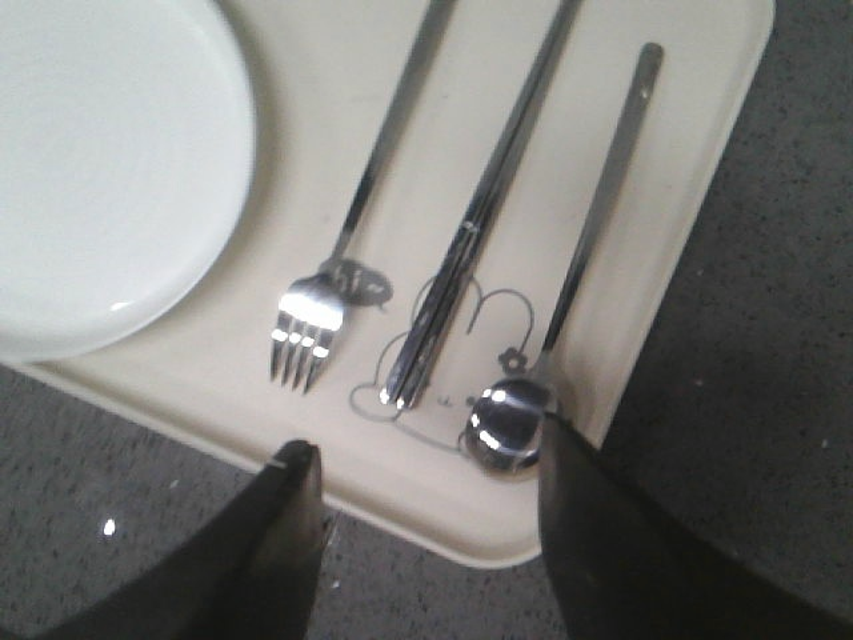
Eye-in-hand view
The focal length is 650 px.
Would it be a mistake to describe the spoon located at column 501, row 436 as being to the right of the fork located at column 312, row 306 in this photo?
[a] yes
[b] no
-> [b] no
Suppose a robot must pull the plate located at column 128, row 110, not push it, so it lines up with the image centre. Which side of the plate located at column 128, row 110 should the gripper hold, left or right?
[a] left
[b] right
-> [b] right
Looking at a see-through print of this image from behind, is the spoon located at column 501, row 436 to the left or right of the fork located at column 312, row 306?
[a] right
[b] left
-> [b] left
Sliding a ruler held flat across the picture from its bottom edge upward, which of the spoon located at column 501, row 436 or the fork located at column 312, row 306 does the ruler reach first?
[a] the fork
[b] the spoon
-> [b] the spoon
